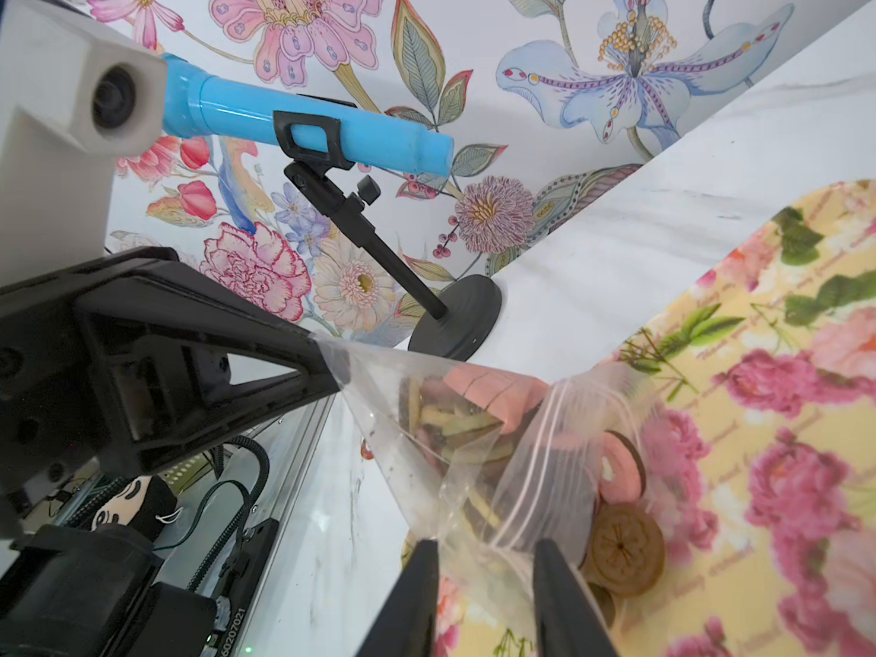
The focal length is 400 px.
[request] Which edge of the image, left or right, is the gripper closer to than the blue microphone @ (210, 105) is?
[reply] right
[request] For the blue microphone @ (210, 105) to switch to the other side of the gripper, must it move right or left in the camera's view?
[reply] right
